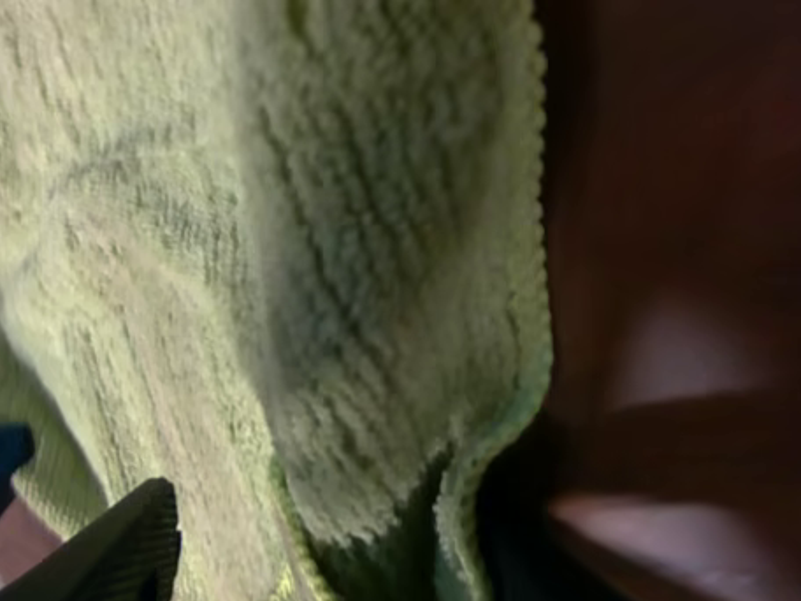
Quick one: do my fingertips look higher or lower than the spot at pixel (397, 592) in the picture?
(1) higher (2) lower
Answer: 1
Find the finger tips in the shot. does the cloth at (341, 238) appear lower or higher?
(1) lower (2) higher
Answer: 2
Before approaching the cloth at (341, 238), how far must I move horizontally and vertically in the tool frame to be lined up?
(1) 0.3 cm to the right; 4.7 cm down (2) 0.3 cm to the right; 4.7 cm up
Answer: 2
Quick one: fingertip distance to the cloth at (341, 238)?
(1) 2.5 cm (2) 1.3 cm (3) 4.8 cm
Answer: 3
